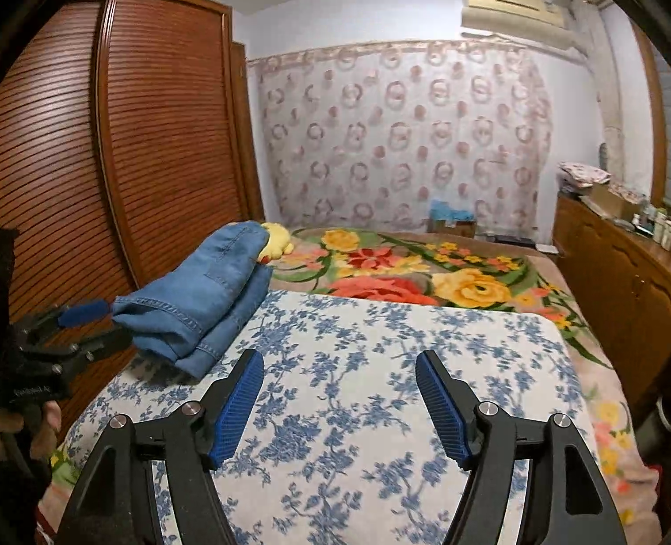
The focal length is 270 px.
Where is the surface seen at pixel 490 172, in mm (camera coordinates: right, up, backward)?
(1021, 680, -1593)

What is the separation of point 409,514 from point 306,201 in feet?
7.077

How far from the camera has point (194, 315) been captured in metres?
0.343

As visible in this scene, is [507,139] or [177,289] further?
[507,139]

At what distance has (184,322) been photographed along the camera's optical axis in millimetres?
332

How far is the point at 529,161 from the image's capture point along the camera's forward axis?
56.54 inches

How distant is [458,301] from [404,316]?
53.2 centimetres

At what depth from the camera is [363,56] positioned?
60.30 inches

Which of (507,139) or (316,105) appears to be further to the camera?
(316,105)

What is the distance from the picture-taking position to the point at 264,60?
5.640 ft

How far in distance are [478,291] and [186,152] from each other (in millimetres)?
1183

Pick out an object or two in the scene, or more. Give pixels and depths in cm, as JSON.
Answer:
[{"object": "pants", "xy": [200, 306], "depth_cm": 35.8}]

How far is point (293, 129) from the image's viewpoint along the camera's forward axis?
76.07 inches

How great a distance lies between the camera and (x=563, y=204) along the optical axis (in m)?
1.398

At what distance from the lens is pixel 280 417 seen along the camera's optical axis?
10.38 inches

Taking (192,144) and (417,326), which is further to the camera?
(192,144)

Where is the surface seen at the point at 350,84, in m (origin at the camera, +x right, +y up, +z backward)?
(0.095, 1.314, -1.659)

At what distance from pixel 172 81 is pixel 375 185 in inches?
58.56
